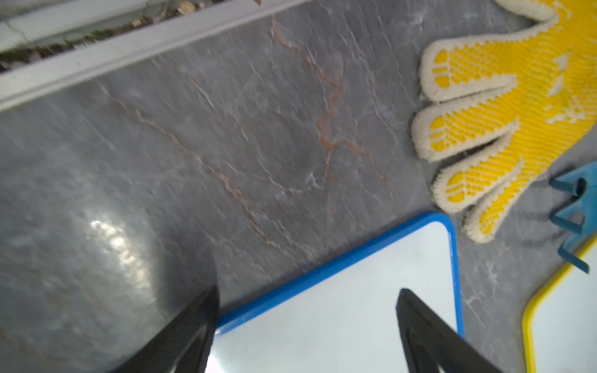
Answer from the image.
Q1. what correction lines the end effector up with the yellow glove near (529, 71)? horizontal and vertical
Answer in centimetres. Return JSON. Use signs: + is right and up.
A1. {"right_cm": 16, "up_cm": 9}

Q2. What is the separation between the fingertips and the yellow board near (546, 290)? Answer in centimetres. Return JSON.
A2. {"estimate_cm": 27}

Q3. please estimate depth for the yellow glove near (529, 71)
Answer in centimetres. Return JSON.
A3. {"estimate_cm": 14}

